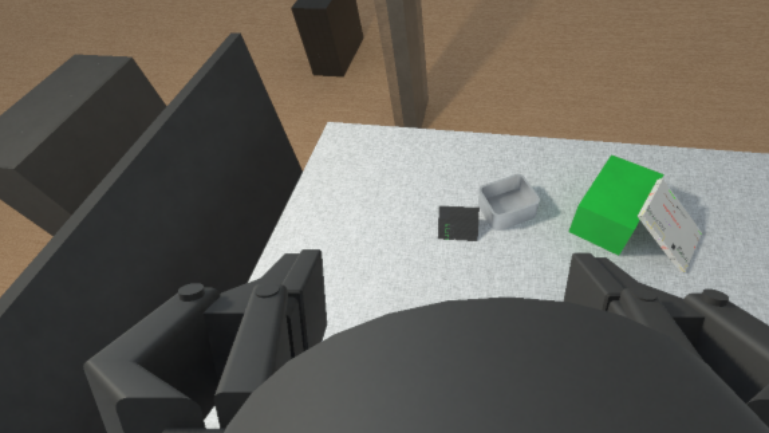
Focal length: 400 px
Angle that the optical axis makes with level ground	51°
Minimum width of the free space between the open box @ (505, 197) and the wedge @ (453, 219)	14mm
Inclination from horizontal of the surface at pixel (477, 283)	0°
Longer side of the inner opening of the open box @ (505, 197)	76mm
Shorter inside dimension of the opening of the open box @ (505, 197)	64mm
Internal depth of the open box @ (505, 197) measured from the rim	35mm
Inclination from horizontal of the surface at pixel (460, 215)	46°
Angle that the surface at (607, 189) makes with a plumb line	90°
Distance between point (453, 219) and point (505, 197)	113mm
